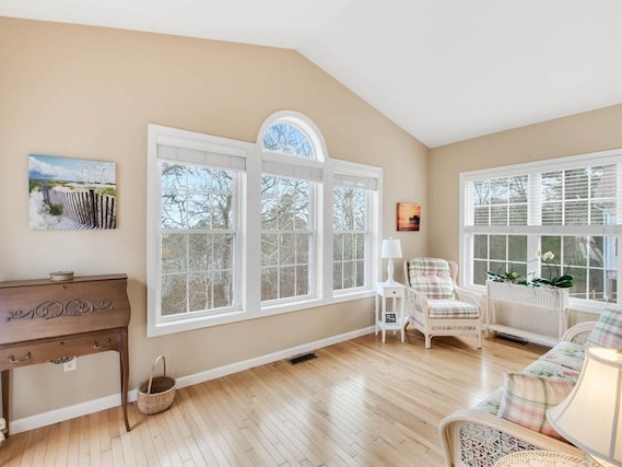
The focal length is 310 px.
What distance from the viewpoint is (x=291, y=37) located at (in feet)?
10.2

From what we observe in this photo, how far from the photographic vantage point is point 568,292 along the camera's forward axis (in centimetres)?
365

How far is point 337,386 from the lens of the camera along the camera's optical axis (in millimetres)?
2796

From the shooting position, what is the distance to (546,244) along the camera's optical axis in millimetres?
3914

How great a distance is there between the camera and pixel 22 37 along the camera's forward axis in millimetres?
2074

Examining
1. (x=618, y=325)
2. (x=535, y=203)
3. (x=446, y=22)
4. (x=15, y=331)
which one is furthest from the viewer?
(x=535, y=203)

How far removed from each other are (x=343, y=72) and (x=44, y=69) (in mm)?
2822

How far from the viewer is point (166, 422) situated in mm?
2230

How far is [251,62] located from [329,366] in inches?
124

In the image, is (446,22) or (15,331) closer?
(15,331)

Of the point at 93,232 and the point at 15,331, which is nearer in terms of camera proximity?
the point at 15,331

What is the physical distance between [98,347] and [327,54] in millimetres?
3433

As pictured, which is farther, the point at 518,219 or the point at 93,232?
the point at 518,219

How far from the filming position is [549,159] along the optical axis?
3.79 m

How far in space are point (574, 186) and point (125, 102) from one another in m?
4.67

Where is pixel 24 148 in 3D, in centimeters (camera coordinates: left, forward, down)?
(197, 208, -58)

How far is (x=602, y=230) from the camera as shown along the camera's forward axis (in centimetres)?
345

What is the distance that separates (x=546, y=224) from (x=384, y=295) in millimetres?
2119

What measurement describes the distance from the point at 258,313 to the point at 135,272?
4.01 ft

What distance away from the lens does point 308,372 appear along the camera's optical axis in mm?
3055

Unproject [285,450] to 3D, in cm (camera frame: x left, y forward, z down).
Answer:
(16, 200, 139)

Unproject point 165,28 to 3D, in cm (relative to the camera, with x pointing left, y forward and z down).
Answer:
(120, 253, -168)

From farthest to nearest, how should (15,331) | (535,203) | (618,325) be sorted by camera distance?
(535,203) > (618,325) > (15,331)
